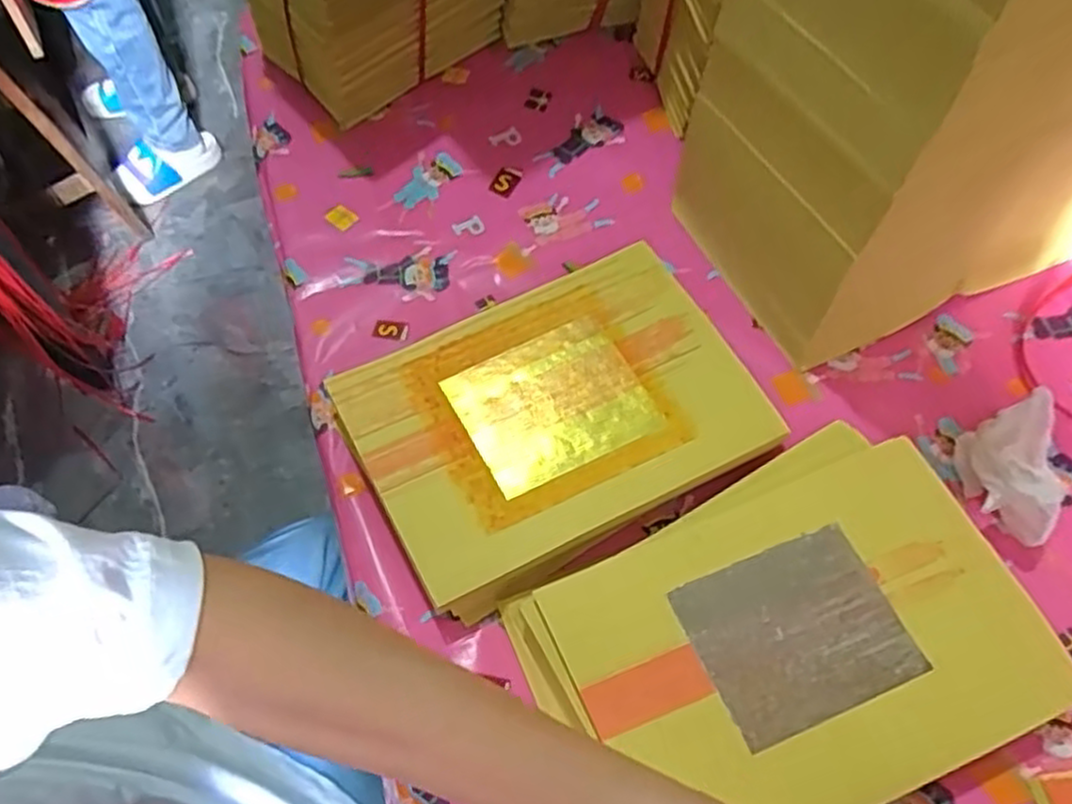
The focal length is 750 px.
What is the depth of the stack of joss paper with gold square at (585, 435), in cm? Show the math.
Endpoints: (382, 511), (718, 332)
True size ~ 23.8 cm
Size in pixels = sqrt((718 - 382)**2 + (511 - 332)**2) = 381 px
Distance = focal length * true size / size in pixels = 750 * 23.8 / 381 = 46.9 cm
